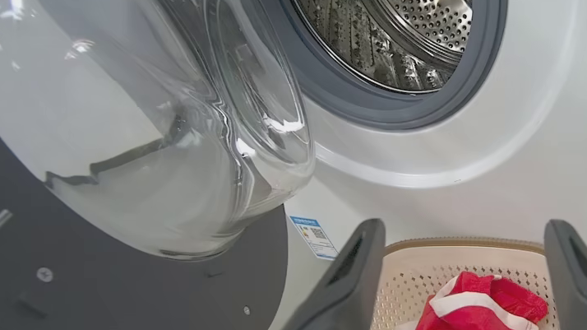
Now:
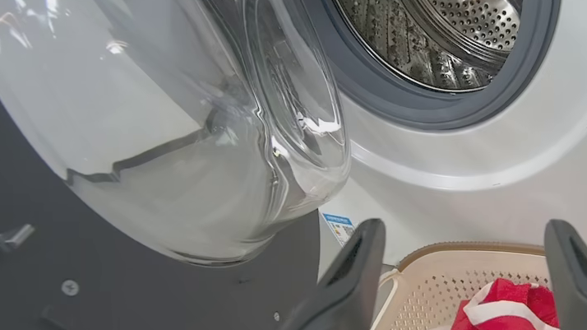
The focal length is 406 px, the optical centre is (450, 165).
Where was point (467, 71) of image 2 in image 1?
[431, 73]
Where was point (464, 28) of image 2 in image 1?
[427, 31]
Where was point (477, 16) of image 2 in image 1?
[439, 19]
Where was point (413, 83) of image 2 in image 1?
[375, 85]
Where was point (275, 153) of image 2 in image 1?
[240, 152]
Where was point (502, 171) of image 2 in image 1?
[463, 168]
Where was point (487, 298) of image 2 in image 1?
[452, 290]
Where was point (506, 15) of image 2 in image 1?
[467, 18]
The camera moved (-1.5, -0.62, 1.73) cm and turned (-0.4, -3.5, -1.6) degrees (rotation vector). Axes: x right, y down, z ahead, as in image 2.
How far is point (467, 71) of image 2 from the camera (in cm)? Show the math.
In image 1: (431, 73)
Lens distortion: small
With the camera's turn undone = (431, 73) rotated by (0.4, 3.5, 1.6) degrees = (458, 70)
Parallax in x = 458 − 467 = -9 px, too small to triangulate
Estimated depth ≈ 71.7 cm
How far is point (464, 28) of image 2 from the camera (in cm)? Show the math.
In image 1: (427, 31)
Lens distortion: small
With the camera's turn undone = (427, 31) rotated by (0.4, 3.5, 1.6) degrees = (456, 28)
Parallax in x = 456 − 464 = -8 px, too small to triangulate
Estimated depth ≈ 74.1 cm
